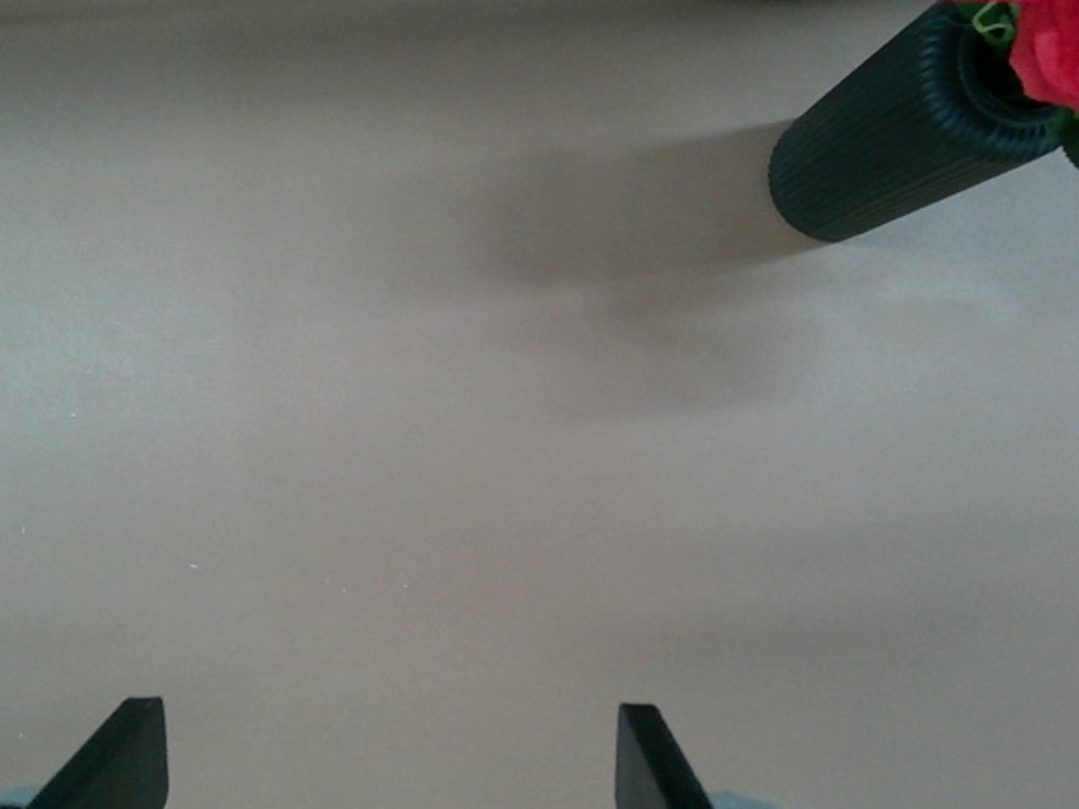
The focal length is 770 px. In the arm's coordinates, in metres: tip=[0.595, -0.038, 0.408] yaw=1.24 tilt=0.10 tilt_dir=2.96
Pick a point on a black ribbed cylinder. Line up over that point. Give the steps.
Black ribbed cylinder: pixel (909, 131)
Spot straight below the gripper: (438, 515)
Offset right in the picture ~ 0.254 m
Offset up in the picture ~ 0.215 m
Picture right, in the arm's axes = (cos(yaw), sin(yaw)) = (cos(1.24), sin(1.24)) = (0.325, 0.946)
Picture up, in the arm's axes = (-sin(yaw), cos(yaw)) = (-0.946, 0.325)
Move = offset right * picture right + offset up * picture up = 0.254 * (0.325, 0.946) + 0.215 * (-0.946, 0.325) = (-0.121, 0.310) m
Target = tip + move = (0.595, -0.038) + (-0.121, 0.310) = (0.474, 0.272) m
Length of the move = sqrt((-0.121)**2 + 0.310**2) = 0.333 m
Lined up to begin with (within 0.02 m)? 0.333 >= 0.02, so no
